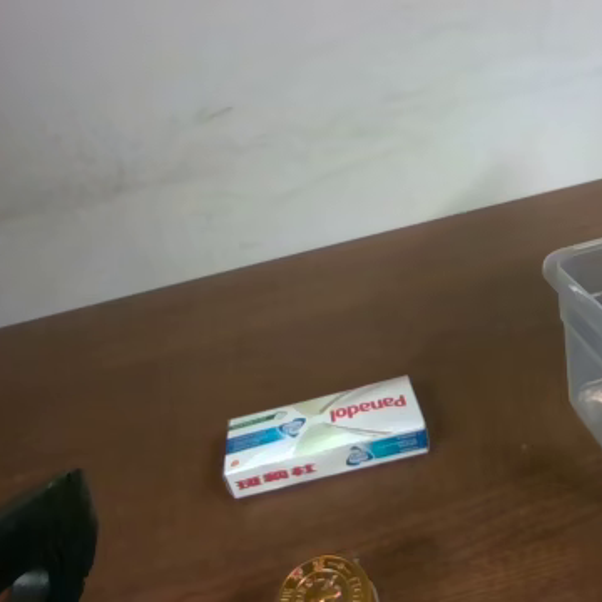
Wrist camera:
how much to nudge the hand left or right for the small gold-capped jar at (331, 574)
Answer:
1 centimeter to the left
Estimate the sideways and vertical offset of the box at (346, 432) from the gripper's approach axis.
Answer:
Left: 1 centimeter, down: 14 centimeters
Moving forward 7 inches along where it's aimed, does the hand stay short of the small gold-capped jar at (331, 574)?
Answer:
No
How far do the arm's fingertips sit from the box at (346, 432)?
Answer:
24 centimeters
